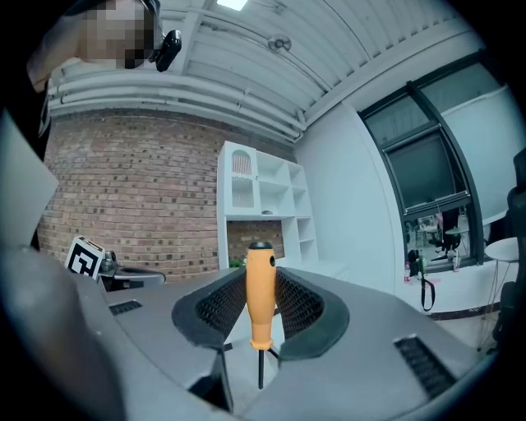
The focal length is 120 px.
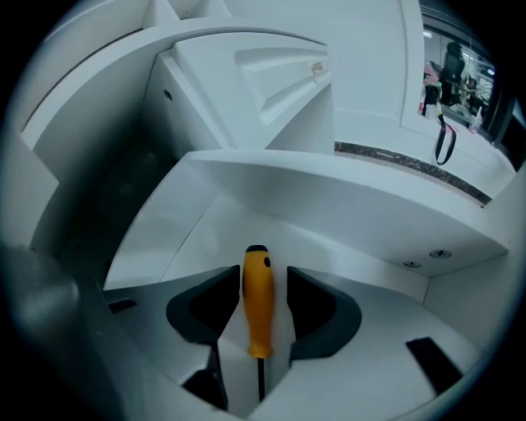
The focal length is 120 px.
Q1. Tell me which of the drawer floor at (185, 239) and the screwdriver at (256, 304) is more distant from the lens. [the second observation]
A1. The drawer floor.

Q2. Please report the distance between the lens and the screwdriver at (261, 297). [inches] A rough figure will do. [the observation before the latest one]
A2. 4 inches.

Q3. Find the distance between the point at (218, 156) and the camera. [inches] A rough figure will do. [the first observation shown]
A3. 49 inches.

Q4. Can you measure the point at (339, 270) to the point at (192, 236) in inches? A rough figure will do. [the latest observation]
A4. 8 inches.

